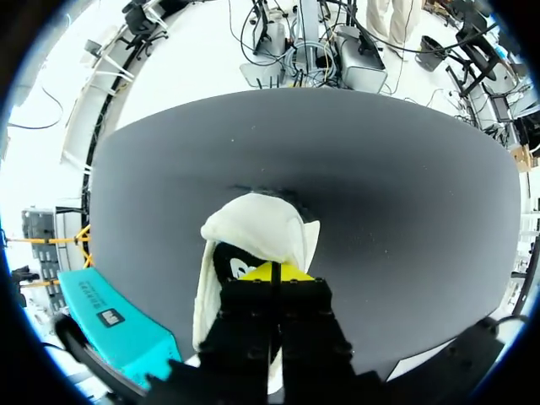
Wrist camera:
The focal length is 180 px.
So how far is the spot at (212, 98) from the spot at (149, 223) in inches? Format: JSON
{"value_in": 8.8}

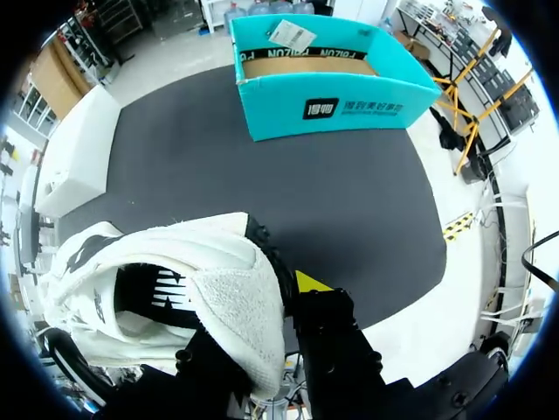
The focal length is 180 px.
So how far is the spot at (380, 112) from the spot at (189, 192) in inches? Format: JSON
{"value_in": 16.0}

